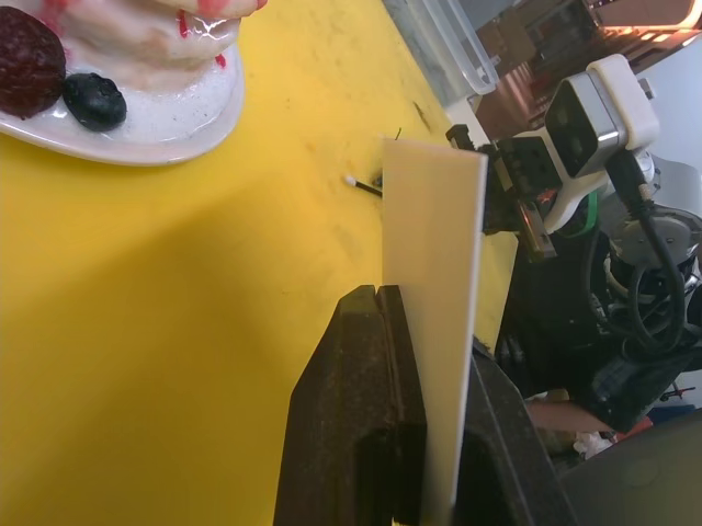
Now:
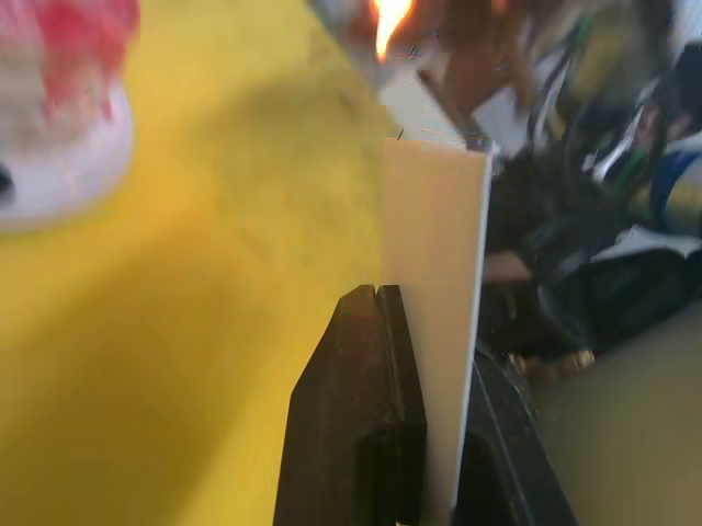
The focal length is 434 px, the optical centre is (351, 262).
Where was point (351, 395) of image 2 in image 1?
on the gripper
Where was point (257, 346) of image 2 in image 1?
hidden
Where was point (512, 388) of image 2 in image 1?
on the gripper
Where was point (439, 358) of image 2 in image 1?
on the gripper
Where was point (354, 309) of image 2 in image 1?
on the gripper
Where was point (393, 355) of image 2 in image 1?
on the gripper
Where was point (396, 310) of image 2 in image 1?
on the gripper
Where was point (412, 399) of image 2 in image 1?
on the gripper
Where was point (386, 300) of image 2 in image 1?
on the gripper
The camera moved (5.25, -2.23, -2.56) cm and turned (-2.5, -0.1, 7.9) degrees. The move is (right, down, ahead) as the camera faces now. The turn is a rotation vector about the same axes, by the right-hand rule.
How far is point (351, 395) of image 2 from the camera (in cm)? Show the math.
Same point in image 1: it moves with the camera, so can't triangulate
Depth by eye ≈ 6.1 cm
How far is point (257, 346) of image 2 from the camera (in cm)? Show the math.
Same point in image 1: hidden, so can't triangulate
Depth by eye ≈ 20.7 cm
